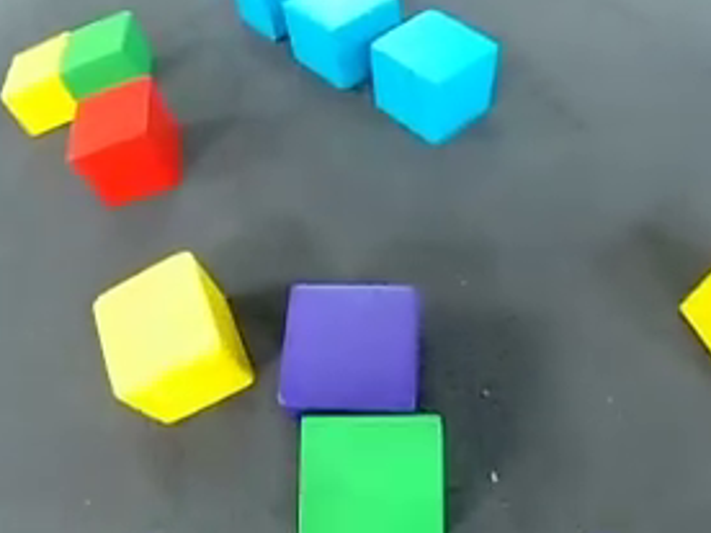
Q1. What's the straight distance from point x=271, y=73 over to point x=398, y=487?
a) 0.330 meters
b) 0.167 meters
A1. b)

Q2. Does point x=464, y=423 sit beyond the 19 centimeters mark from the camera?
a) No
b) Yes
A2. a)

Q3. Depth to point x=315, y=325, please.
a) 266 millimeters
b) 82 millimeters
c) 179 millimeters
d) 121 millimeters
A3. d)

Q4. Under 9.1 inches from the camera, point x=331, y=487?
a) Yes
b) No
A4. a)

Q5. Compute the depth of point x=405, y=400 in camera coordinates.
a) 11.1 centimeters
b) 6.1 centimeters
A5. a)

